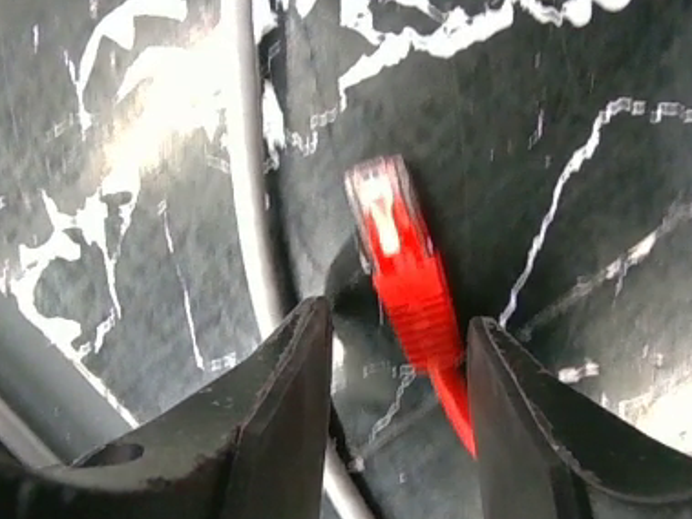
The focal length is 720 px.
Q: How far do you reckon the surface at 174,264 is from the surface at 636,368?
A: around 10.3 centimeters
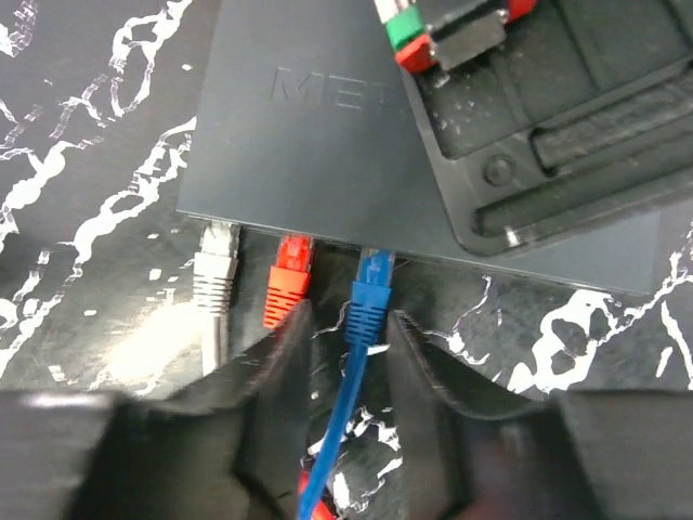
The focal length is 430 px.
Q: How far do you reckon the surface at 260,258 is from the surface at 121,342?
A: around 6.4 centimeters
